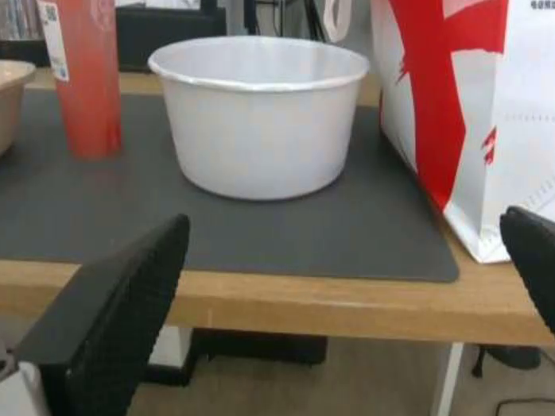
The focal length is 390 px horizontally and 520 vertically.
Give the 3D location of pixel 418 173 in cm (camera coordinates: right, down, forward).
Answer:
(13.6, -2.5, 35.9)

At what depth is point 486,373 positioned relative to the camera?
133.8 centimetres

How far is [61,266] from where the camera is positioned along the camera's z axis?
0.31 metres

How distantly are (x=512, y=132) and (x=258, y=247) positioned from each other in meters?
0.21

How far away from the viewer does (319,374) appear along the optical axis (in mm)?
1328

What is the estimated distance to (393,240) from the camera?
339mm

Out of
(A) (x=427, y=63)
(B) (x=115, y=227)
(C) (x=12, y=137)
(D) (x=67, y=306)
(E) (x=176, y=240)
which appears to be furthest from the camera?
(C) (x=12, y=137)

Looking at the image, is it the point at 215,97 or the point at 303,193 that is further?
the point at 303,193

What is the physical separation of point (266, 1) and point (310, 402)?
4.901ft

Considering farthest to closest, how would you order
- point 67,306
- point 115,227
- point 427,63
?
point 115,227 → point 427,63 → point 67,306

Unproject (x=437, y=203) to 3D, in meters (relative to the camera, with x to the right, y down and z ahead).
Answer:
(0.145, -0.003, 0.336)

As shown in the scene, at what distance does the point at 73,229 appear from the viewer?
0.35m

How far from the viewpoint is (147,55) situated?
0.81 metres

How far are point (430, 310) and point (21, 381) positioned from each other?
10.17 inches

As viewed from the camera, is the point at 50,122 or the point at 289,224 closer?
the point at 289,224

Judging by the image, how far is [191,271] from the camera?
0.31m

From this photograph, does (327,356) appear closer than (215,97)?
No

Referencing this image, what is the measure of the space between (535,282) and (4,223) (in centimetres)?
40.4

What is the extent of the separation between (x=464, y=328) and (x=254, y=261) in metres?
0.16

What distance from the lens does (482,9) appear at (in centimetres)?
25.8

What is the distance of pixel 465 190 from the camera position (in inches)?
11.87

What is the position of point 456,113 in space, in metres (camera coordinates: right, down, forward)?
(0.143, -0.056, 0.293)

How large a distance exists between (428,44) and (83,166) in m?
0.38
